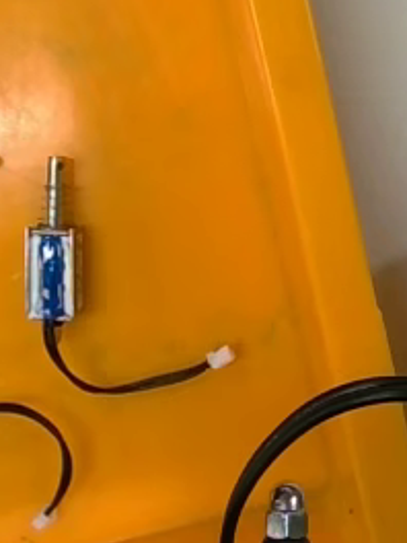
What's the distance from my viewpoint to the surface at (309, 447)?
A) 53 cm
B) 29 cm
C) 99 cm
B)
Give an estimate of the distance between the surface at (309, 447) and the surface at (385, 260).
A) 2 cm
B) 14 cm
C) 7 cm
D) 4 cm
C)
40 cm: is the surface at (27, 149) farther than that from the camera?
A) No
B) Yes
A)
